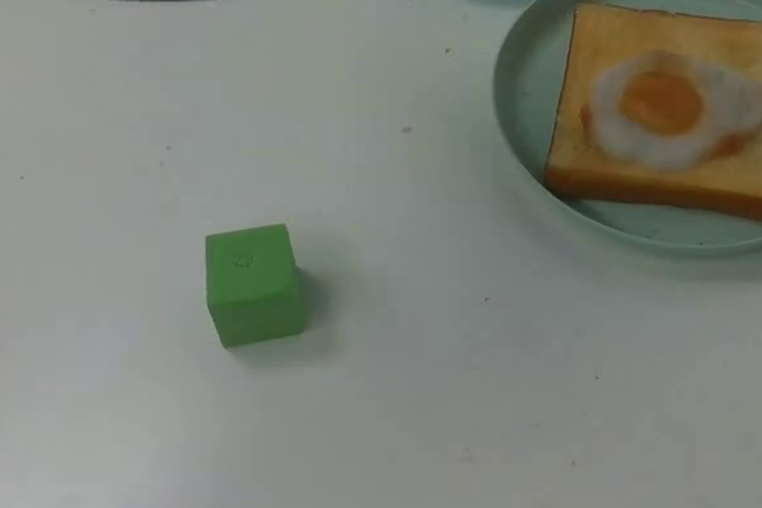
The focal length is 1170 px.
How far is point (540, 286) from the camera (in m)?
0.519
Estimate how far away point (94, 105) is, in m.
0.589
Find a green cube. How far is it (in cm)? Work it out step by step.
Location: (252, 280)
Opposite edges: (241, 230), (262, 339)
Span in the image = sqrt((262 - 241)^2 + (339 - 230)^2) = 111 px
Physical span ≈ 4.7 cm
Distance from the camera = focal length * physical span / span in the image = 1170 * 4.7 / 111 = 49.5 cm
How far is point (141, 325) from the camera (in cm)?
50.8
